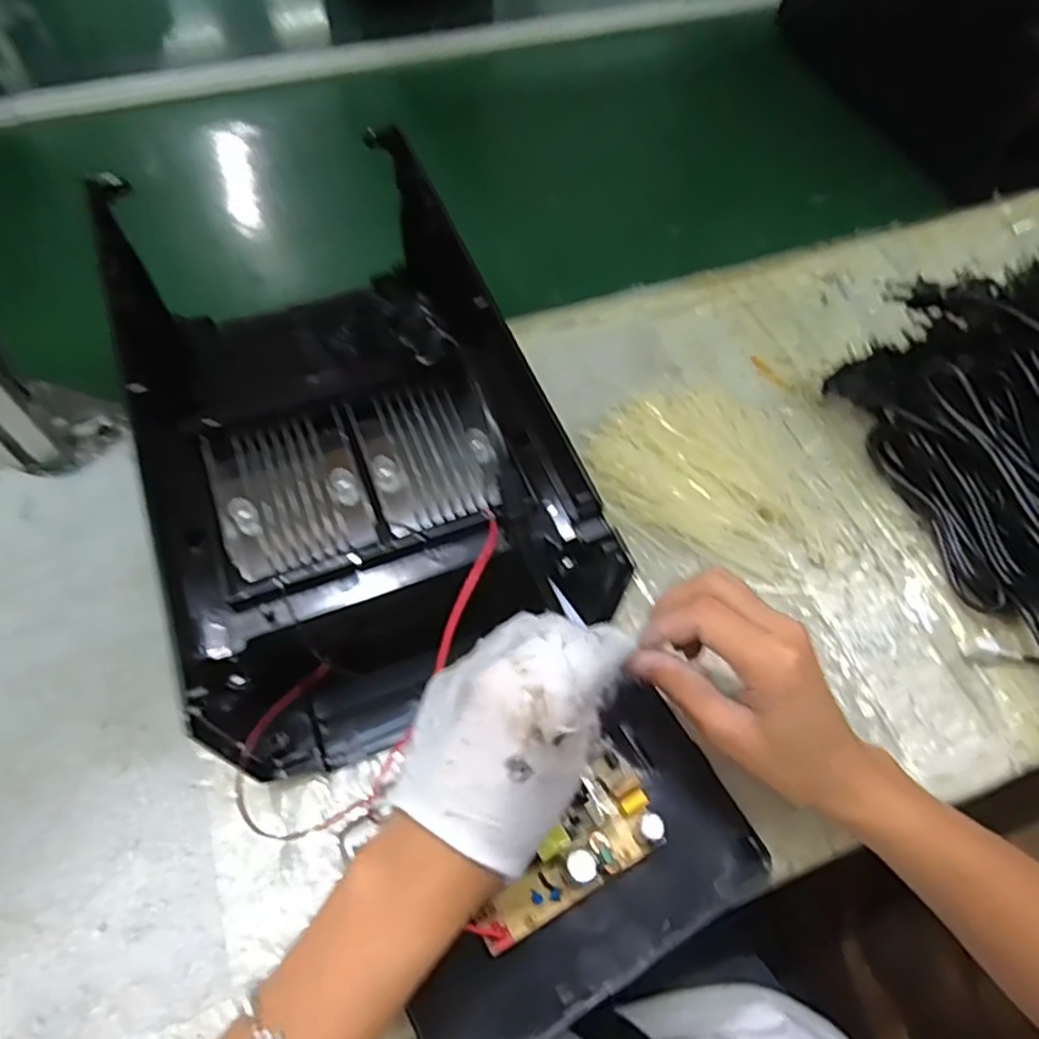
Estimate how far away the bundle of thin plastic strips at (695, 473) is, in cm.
48.0
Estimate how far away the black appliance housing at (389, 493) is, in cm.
41.5
